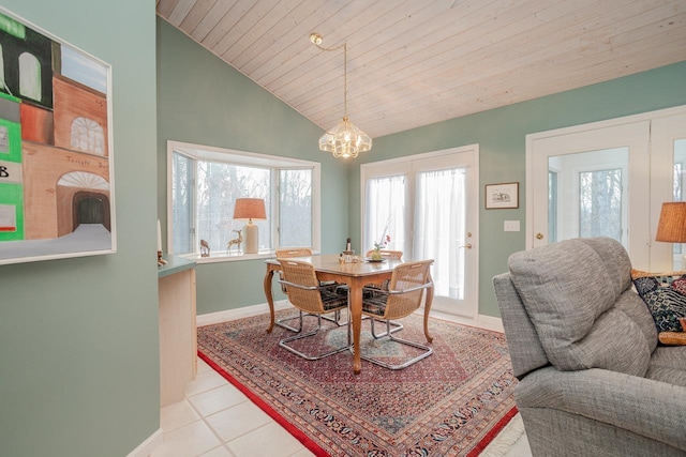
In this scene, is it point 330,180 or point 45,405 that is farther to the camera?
point 330,180

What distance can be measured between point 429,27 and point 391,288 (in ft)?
7.03

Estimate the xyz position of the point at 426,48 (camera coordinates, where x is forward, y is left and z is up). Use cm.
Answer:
(284, -74, 160)

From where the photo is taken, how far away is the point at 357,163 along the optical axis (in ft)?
16.4

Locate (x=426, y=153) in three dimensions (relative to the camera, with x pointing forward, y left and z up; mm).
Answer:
(4137, -1072, 968)

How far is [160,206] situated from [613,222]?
4.30 m

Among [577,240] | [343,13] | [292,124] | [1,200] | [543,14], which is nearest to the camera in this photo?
[1,200]

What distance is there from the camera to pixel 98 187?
1257mm

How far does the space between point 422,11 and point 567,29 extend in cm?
107

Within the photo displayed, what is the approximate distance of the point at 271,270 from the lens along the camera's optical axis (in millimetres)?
3191

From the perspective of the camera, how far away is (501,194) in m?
3.49

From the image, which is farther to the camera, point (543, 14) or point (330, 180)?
point (330, 180)

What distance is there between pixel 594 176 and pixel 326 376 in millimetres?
2930

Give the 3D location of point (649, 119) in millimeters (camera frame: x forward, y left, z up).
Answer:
(2602, -2484, 887)

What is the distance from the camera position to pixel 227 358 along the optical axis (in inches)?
107

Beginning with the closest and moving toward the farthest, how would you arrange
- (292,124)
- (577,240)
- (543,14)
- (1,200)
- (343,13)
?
(1,200)
(577,240)
(543,14)
(343,13)
(292,124)

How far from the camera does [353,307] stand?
94.9 inches

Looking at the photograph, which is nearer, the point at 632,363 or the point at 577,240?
the point at 632,363

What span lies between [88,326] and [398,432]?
1560 mm

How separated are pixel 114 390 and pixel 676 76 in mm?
4210

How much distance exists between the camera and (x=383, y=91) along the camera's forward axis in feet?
11.8

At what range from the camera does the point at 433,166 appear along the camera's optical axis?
13.4 feet

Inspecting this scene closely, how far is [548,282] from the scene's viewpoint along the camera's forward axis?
1146 millimetres
